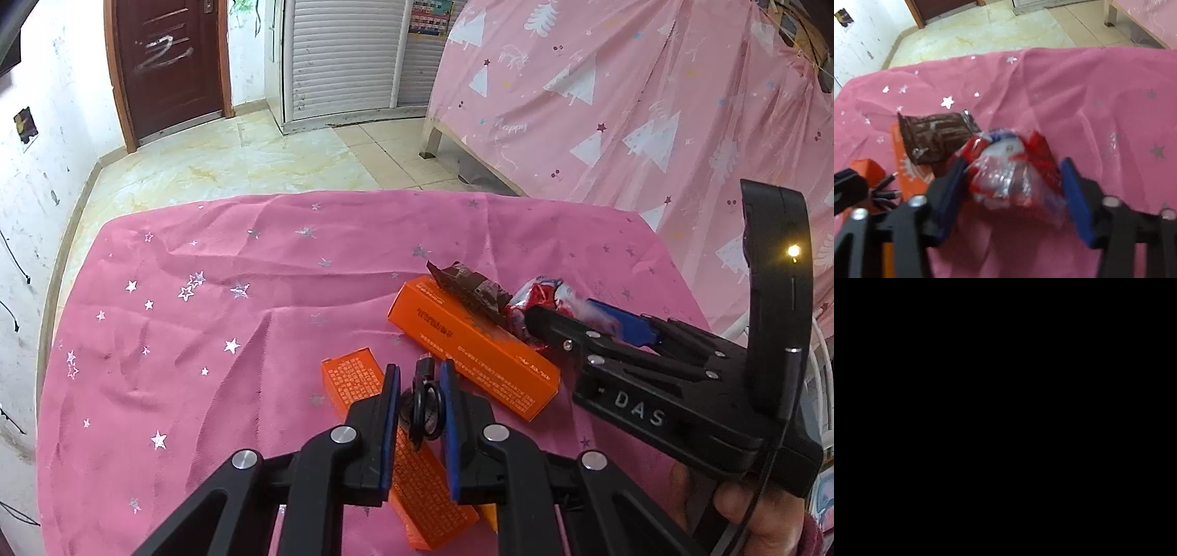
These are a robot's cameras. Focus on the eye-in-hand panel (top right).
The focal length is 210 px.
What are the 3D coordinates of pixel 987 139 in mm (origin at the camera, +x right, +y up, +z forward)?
(-10, -1, 116)

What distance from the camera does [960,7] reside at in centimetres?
211.9

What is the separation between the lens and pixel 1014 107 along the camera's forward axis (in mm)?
162

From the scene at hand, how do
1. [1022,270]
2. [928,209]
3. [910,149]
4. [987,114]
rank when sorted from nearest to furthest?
[928,209] → [1022,270] → [910,149] → [987,114]

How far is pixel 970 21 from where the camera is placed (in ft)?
6.299

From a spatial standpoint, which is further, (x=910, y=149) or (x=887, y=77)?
(x=887, y=77)

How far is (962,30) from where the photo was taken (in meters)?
1.835

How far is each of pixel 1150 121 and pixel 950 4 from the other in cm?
264.6

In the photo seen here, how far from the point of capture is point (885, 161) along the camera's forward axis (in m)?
0.169

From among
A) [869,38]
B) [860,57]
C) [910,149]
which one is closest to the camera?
[910,149]

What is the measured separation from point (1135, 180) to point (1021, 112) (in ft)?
0.317

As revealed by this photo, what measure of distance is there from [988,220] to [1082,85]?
0.404 feet

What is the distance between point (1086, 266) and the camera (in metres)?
0.093

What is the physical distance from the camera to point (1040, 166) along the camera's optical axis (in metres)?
0.107

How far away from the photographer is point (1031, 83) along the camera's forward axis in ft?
0.557

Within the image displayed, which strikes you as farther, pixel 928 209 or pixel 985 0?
pixel 985 0

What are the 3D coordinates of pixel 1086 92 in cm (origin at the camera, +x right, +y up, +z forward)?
(6.3, 3.6, 15.1)

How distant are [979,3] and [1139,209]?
2603mm

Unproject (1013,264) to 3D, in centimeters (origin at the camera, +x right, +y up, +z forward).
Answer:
(0.4, -7.4, 10.4)

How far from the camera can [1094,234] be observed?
65 millimetres

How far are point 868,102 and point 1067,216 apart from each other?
26.5 cm

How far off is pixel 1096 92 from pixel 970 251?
0.146 m

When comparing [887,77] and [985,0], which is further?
[985,0]
